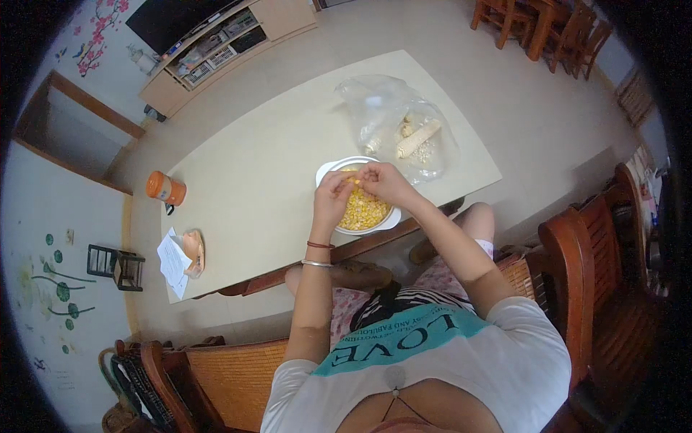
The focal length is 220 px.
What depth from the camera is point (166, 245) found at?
663mm

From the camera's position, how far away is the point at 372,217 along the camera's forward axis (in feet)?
1.56

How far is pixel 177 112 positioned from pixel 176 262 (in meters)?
1.94

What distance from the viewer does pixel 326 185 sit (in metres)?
0.41

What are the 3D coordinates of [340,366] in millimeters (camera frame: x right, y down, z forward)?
(-5, 199, 246)

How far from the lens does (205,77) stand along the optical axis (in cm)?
164.7

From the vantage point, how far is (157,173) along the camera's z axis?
59.3 cm

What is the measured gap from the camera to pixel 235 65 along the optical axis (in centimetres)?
159.7

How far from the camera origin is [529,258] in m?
0.54

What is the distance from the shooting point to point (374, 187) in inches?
15.62

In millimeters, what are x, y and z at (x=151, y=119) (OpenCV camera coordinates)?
(-2203, -1146, 1599)

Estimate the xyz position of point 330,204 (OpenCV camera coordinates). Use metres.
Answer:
(-0.028, -0.023, 0.407)

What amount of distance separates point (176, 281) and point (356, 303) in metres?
0.67

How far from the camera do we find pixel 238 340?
1052 mm
